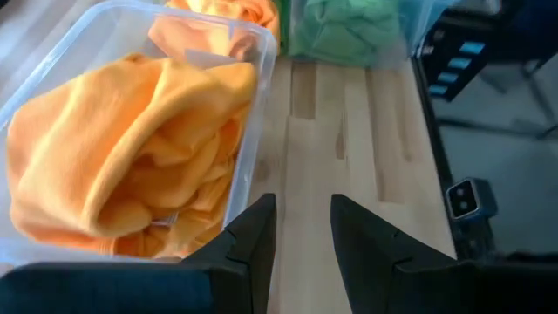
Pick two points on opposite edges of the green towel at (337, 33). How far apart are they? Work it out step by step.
True size ≈ 17.2 cm
Endpoints: (292, 33), (398, 33)
Size in the image = 398 − 292 = 106 px
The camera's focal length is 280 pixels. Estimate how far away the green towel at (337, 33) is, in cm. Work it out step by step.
Distance = focal length × true size / size in the image = 280 × 17.2 / 106 = 45.4 cm
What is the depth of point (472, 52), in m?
0.64
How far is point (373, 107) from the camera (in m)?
0.46
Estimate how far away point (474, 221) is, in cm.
34.0
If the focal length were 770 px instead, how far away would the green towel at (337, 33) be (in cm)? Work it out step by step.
Distance = focal length × true size / size in the image = 770 × 17.2 / 106 = 124.9 cm
